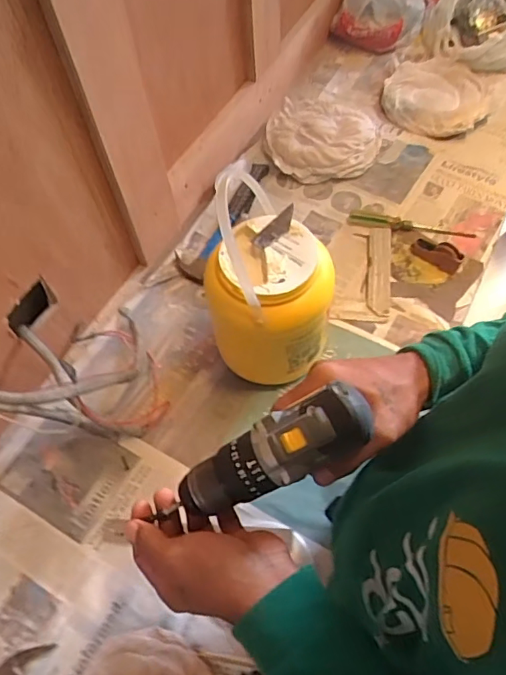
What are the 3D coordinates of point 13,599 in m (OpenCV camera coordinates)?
(-0.291, 0.317, 0.619)

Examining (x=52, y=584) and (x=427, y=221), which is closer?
(x=52, y=584)

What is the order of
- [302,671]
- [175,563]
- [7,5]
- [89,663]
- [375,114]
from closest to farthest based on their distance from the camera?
[302,671] < [175,563] < [7,5] < [89,663] < [375,114]

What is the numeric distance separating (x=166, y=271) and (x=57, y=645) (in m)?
0.529

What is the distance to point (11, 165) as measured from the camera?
557 millimetres

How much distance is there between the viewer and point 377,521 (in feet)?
1.270

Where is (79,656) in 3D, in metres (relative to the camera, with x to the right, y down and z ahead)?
(-0.199, 0.367, 0.588)

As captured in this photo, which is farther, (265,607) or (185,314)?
(185,314)

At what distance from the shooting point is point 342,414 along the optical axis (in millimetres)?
356

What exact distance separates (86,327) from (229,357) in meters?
0.258

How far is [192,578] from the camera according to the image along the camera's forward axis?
35.6cm

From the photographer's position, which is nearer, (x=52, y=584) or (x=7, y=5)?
(x=7, y=5)

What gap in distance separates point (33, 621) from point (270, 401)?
393 millimetres

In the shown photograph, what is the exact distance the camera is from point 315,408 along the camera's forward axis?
0.361 metres

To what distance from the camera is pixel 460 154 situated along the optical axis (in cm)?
86.3

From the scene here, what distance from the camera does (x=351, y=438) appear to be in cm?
35.7

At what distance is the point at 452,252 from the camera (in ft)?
2.458

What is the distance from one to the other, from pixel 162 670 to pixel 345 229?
25.75 inches

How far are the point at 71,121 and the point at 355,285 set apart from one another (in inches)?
17.75

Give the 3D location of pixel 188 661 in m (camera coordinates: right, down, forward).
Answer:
(-0.070, 0.352, 0.556)

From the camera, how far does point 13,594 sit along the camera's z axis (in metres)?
0.622

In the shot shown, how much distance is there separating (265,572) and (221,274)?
1.078 feet

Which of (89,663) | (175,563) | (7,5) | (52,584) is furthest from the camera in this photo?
(52,584)
